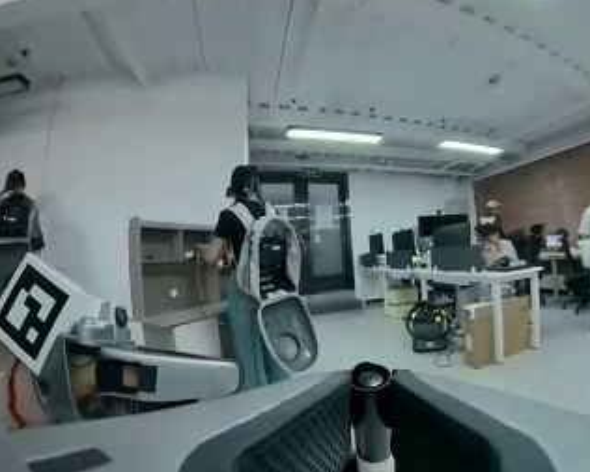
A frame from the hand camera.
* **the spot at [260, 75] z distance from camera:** 2.75 m.
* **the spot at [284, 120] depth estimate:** 3.49 m.
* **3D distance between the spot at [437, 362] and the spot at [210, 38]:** 3.42 m.
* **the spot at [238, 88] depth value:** 2.68 m.
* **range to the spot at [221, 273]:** 2.27 m.
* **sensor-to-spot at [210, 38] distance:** 2.19 m.
